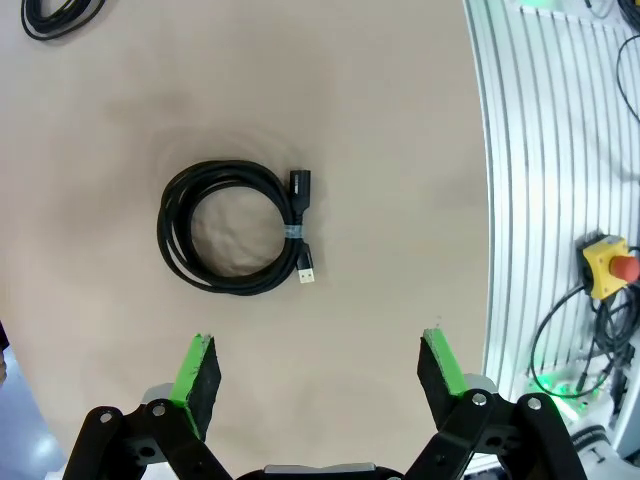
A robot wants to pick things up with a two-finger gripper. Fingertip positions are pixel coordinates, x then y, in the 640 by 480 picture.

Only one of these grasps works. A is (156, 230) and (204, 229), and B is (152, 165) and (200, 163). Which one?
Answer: A

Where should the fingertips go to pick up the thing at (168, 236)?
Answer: [[219, 145], [227, 203]]

